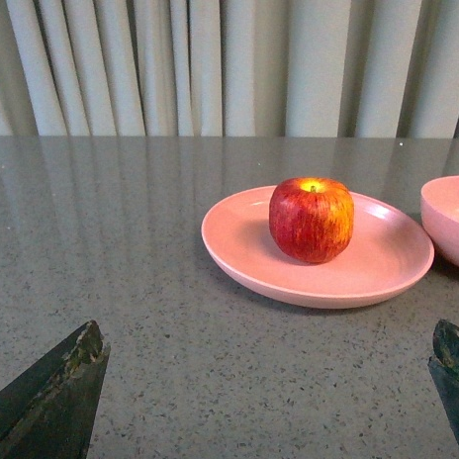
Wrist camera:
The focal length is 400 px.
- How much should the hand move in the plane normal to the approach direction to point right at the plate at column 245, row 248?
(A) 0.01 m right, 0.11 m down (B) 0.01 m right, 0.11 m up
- (A) 0.01 m right, 0.11 m down
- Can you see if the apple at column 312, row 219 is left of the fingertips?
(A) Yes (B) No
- (B) No
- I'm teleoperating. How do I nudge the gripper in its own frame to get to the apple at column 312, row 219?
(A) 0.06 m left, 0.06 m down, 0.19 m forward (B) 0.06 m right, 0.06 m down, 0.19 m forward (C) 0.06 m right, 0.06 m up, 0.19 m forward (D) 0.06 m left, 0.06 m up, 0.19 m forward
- (B) 0.06 m right, 0.06 m down, 0.19 m forward
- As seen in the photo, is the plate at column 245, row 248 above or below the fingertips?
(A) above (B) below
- (A) above
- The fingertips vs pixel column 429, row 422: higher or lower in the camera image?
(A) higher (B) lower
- (A) higher
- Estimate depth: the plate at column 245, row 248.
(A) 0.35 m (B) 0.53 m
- (A) 0.35 m
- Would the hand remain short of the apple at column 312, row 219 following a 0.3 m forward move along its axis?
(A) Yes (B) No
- (B) No
